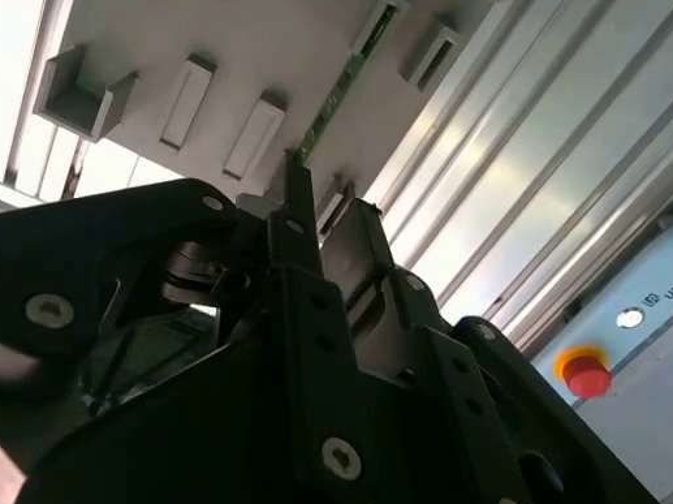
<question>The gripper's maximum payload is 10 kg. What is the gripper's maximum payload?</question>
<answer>10 kg.</answer>
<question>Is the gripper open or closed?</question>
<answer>The gripper looks nearly closed.</answer>
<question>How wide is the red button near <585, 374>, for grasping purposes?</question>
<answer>Just about 2.7 cm.</answer>
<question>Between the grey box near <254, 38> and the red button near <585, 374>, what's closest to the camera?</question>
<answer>The grey box is closest.</answer>
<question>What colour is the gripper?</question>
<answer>The gripper is black.</answer>
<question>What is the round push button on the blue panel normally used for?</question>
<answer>Emergency stopping a machine.</answer>
